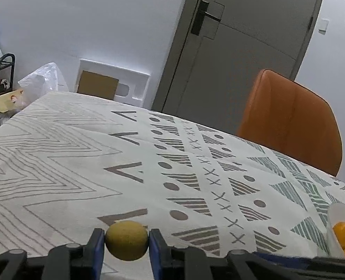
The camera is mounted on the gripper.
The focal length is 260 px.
the patterned tablecloth at pixel (47, 164) z-depth:
24 centimeters.
point (50, 240) z-depth:
17 centimeters.
the grey door at pixel (242, 21) z-depth:
153 centimeters.
point (243, 220) z-depth:
27 centimeters.
the white bowl at pixel (338, 219) z-depth:
32 centimeters.
